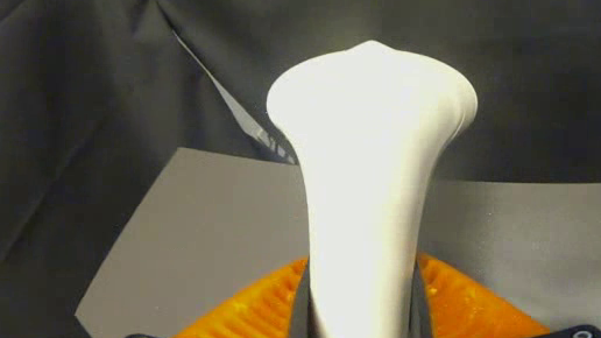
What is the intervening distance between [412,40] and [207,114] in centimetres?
56.2

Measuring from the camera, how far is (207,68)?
0.873 metres

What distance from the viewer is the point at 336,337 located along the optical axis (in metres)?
0.116

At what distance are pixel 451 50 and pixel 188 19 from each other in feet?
1.930

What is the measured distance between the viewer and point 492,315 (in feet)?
0.321

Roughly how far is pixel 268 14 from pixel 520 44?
501 millimetres

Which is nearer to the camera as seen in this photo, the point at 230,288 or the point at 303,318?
the point at 303,318

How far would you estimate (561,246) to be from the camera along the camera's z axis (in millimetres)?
175

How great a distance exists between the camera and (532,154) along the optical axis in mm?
695

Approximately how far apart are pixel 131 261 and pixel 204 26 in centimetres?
65.0

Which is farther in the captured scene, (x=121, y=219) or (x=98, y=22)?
(x=121, y=219)

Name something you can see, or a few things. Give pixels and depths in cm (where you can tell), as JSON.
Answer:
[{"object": "flat grey panel", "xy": [578, 246], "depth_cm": 16.8}, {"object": "white plastic garment steamer", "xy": [362, 188]}, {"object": "booth wall", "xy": [531, 36], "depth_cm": 50.5}]

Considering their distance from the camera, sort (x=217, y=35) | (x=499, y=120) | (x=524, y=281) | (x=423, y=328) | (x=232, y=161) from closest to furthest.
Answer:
(x=423, y=328)
(x=524, y=281)
(x=232, y=161)
(x=499, y=120)
(x=217, y=35)

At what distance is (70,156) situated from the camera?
0.792 metres

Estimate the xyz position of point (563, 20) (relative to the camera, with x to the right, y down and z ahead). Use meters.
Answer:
(0.414, -0.253, 0.453)

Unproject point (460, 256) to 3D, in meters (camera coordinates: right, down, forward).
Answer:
(0.092, 0.064, 0.209)

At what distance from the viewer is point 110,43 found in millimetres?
746

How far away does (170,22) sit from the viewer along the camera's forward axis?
81.2cm
